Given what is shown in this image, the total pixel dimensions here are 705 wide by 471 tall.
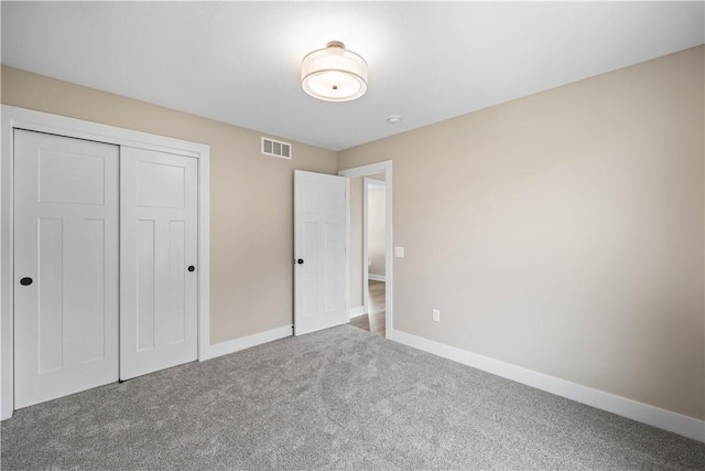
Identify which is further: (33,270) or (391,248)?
(391,248)

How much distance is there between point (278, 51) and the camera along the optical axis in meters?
2.00

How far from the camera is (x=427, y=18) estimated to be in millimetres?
1714

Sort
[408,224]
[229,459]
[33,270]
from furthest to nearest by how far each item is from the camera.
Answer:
[408,224] → [33,270] → [229,459]

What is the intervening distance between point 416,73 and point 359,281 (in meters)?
3.25

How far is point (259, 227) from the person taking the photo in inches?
142

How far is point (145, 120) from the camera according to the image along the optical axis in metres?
2.81

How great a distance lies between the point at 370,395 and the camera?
247cm

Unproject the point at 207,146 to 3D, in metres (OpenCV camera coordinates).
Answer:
(-1.48, -0.91, 3.18)

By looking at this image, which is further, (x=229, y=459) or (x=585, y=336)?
(x=585, y=336)

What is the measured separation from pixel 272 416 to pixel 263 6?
99.9 inches

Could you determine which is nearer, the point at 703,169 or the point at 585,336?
the point at 703,169

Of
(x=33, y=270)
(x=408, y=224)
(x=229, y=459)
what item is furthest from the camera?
(x=408, y=224)

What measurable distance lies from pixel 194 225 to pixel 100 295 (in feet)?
3.10

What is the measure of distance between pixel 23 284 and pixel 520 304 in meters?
3.91

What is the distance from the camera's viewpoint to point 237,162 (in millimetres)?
3424

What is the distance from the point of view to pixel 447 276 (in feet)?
10.6

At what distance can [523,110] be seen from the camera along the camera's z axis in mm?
2684

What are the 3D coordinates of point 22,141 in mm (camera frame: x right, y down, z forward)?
(-2414, -685, 2275)

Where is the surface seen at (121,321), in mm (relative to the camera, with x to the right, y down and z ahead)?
(-2001, 745, 2697)

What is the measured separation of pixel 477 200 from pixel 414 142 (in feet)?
3.30

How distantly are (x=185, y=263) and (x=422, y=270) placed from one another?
245cm

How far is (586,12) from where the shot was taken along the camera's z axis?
5.45 feet
